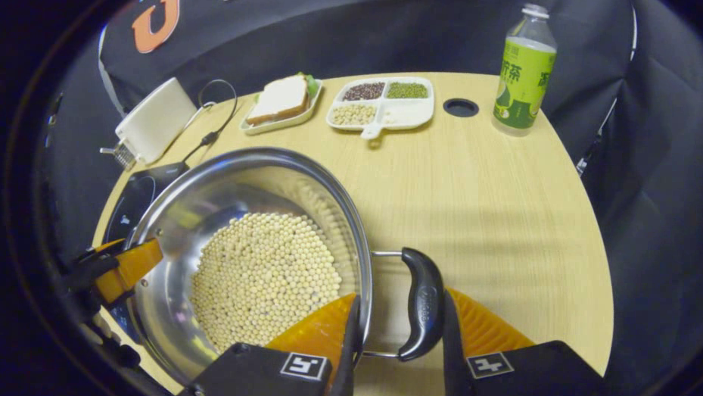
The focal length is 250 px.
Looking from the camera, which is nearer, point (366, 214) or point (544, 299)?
point (544, 299)

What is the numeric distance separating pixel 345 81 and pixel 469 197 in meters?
0.39

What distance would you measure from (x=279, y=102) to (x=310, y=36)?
28.0cm

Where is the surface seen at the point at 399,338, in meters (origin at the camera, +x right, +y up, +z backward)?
(0.034, -0.131, -0.166)

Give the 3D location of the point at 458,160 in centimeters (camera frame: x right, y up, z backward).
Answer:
(12.4, 5.2, -26.4)

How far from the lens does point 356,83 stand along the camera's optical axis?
415mm

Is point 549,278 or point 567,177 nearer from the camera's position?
point 549,278

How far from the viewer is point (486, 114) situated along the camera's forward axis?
0.30 meters

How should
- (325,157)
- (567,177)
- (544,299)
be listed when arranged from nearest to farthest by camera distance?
1. (544,299)
2. (567,177)
3. (325,157)

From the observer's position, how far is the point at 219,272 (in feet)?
0.73

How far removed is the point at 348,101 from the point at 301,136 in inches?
3.86

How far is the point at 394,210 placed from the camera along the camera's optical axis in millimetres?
245

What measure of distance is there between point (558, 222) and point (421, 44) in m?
0.53

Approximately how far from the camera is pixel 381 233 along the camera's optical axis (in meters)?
0.23

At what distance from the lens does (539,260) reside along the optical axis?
0.546 ft

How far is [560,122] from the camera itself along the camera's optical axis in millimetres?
493

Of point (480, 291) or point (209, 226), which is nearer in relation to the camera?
point (480, 291)

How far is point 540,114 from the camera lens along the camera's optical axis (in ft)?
0.92

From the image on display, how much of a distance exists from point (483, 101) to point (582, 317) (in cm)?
37.2

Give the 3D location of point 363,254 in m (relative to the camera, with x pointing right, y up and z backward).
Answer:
(0.006, -0.036, -0.134)

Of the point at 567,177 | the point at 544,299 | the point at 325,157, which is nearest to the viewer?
the point at 544,299

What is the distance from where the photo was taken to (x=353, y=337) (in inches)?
3.64

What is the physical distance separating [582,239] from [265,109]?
49.8 centimetres
